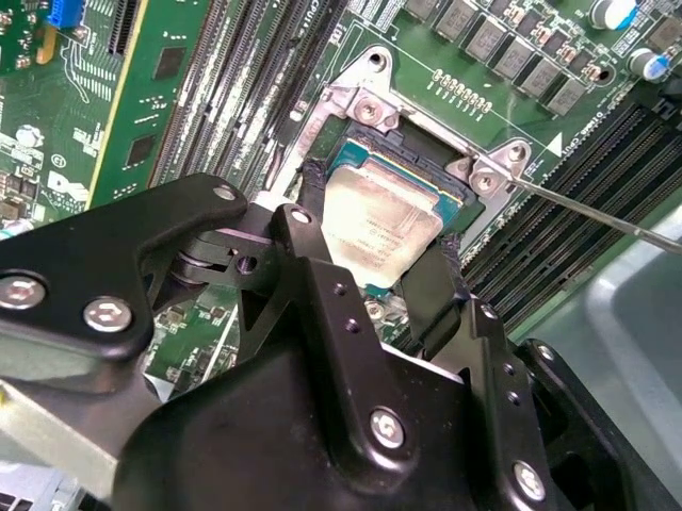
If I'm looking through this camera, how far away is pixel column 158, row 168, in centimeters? 14.8cm
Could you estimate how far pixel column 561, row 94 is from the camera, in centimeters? 12.5cm
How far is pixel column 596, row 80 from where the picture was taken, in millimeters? 128mm
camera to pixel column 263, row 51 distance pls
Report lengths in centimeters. 12.7cm
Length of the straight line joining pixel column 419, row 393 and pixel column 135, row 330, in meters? 0.052m
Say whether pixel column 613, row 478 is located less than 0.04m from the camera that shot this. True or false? false
